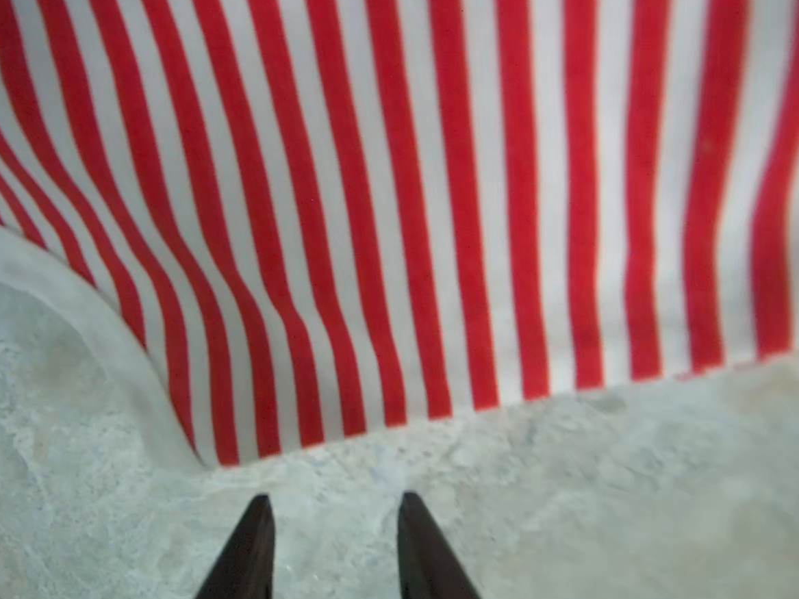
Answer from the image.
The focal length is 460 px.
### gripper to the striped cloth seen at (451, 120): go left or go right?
right

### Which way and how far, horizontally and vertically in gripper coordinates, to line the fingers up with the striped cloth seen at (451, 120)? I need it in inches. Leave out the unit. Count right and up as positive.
(0.8, 2.8)

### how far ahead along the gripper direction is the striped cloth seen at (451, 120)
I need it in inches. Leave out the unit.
0.8

